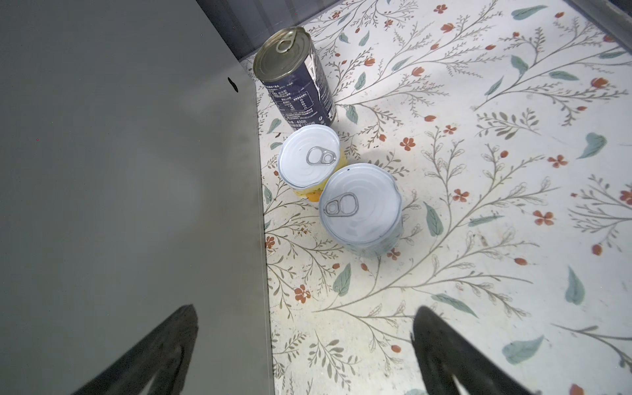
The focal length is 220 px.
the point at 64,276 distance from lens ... 11 cm
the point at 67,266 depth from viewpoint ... 11 cm
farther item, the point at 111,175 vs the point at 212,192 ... the point at 212,192
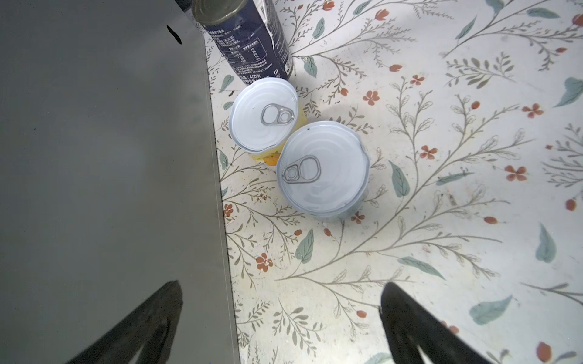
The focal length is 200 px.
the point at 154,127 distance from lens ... 20 cm
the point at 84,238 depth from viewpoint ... 12 cm
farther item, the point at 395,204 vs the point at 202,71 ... the point at 202,71
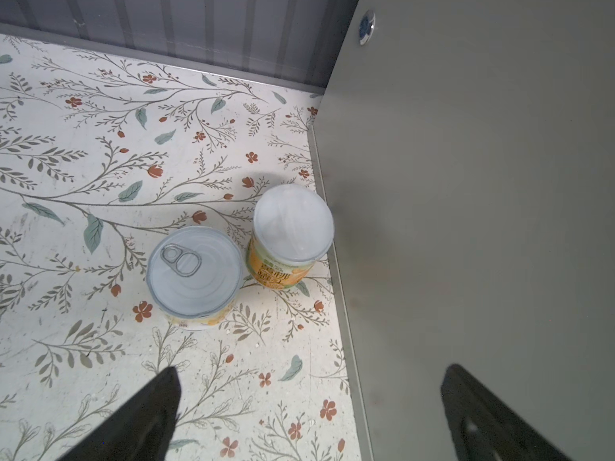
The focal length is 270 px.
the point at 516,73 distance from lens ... 13 cm
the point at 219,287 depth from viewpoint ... 22 cm
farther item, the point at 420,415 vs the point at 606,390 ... the point at 420,415
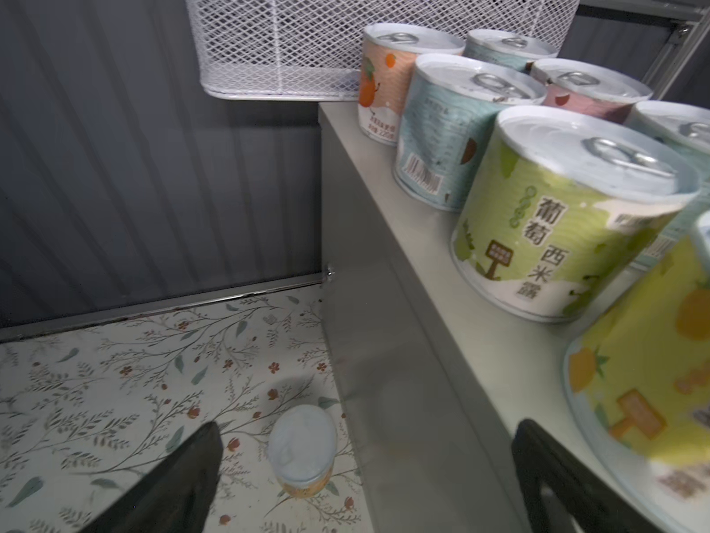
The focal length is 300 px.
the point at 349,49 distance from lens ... 28 cm
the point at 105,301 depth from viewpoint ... 54 cm
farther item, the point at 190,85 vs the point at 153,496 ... the point at 190,85
